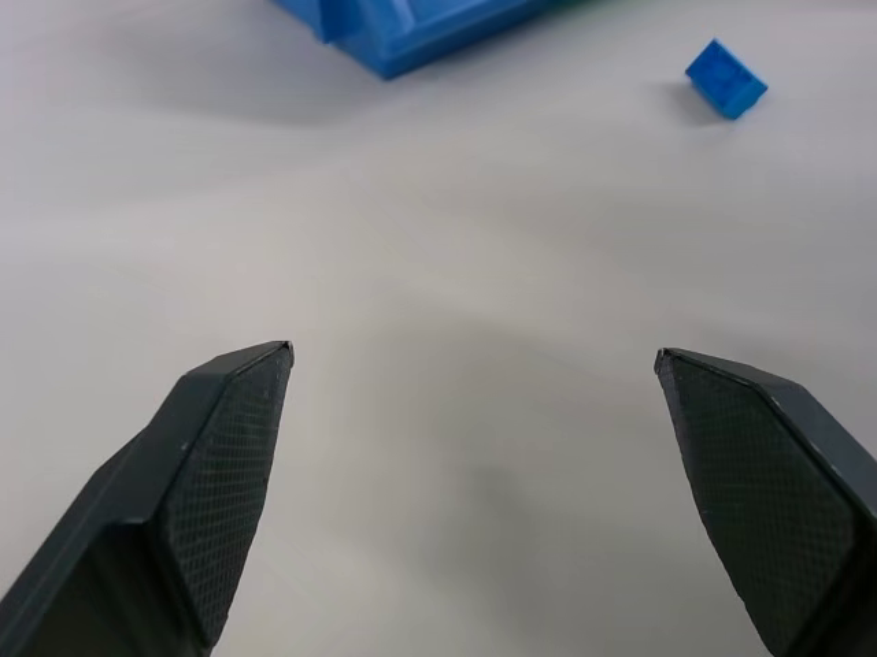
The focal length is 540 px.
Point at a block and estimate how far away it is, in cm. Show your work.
Position in the image: (725, 78)
Edges: (696, 56), (751, 108)
Size in pixels = sqrt((751 - 696)^2 + (108 - 56)^2) = 76 px
Physical size ≈ 3.1 cm
Distance from the camera = focal length * physical size / size in pixels = 540 * 3.1 / 76 = 22.0 cm
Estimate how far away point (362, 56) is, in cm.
24.1
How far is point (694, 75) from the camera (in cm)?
21.9
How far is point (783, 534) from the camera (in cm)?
6.5
